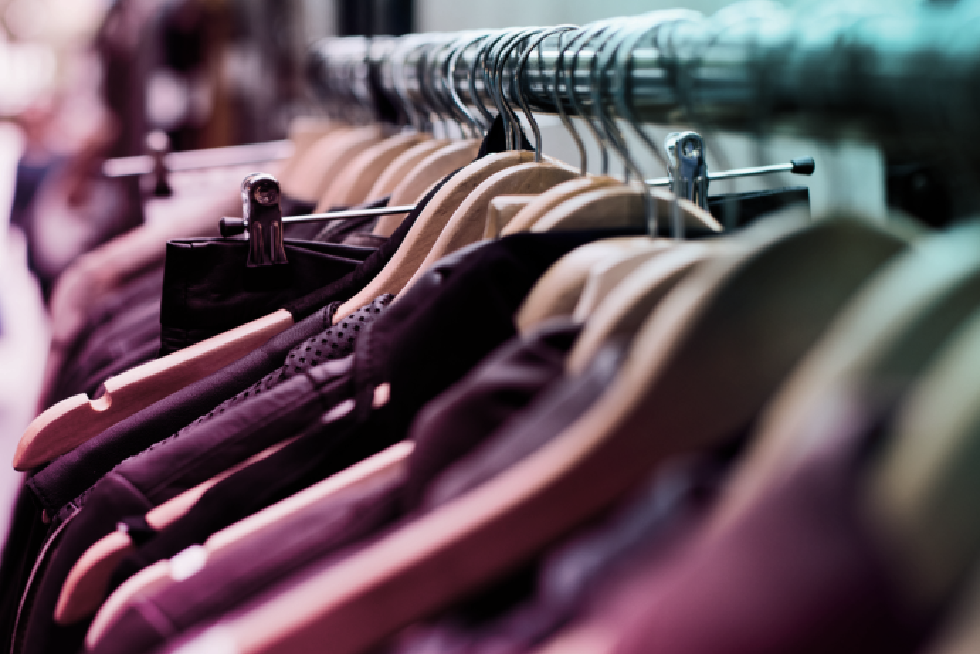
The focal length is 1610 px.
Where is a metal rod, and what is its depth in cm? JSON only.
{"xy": [199, 159], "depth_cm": 128.7}
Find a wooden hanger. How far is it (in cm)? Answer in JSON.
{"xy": [501, 514], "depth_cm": 45.5}
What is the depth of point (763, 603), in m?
0.419
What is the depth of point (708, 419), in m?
0.467
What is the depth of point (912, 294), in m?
0.439
